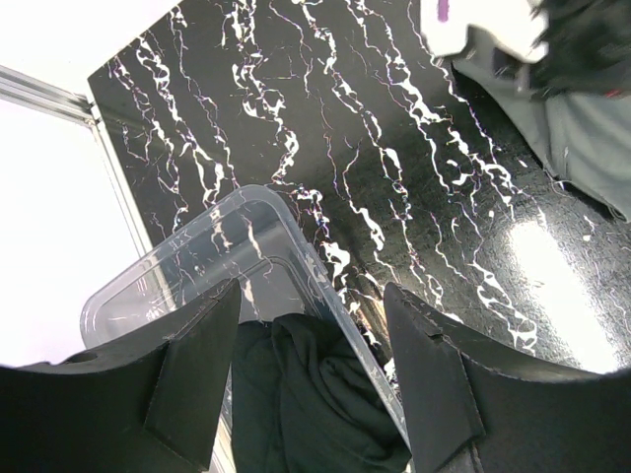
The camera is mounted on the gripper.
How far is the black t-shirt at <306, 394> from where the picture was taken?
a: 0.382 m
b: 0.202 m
a: 0.382 m
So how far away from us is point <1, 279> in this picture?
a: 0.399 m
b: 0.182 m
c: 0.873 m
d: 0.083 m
a: 0.399 m
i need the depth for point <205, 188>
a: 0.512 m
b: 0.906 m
a: 0.512 m
